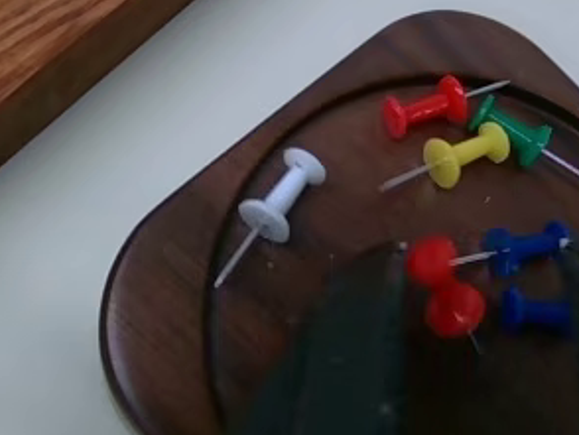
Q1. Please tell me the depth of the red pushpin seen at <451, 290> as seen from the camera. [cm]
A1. ~11.7 centimetres

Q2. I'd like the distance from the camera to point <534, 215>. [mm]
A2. ~127 millimetres

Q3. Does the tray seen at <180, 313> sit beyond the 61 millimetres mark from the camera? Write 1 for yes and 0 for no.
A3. 1

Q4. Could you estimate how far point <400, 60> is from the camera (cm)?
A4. ~13.0 centimetres

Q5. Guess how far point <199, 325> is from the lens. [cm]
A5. ~11.1 centimetres

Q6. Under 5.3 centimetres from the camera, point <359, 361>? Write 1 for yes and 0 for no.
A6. 0

